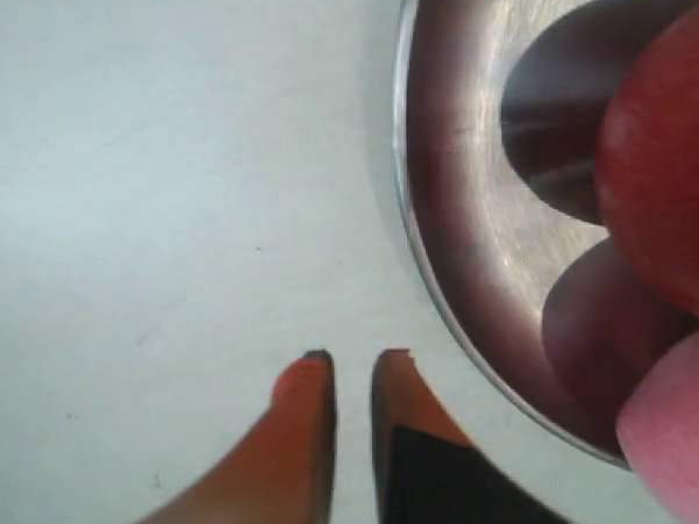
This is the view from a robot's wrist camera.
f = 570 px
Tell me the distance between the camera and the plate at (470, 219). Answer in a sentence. Seen from the camera, the plate at (470, 219) lies at a depth of 176 millimeters.
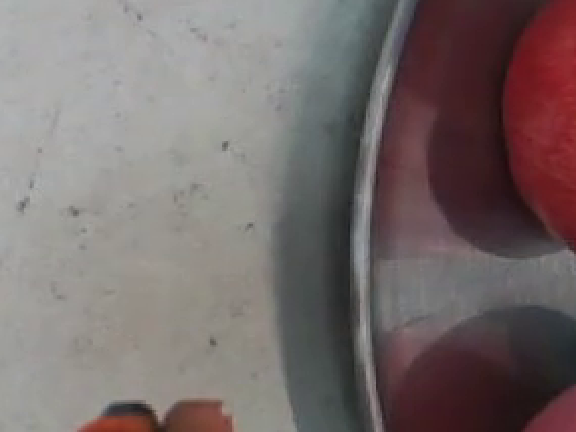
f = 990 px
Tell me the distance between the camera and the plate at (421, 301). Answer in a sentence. Seen from the camera, the plate at (421, 301) lies at a depth of 252 millimeters.
